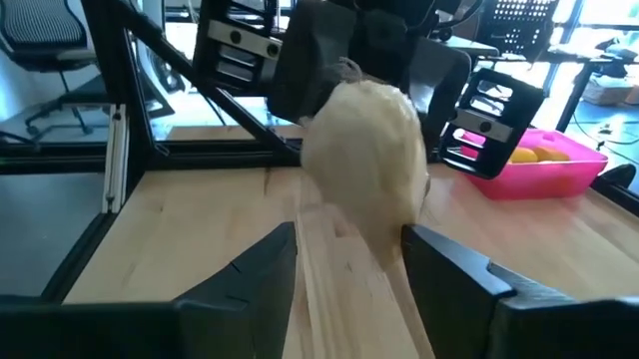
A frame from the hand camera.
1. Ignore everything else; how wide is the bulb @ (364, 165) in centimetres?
4.8 cm.
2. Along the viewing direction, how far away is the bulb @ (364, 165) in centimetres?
10.5 cm.
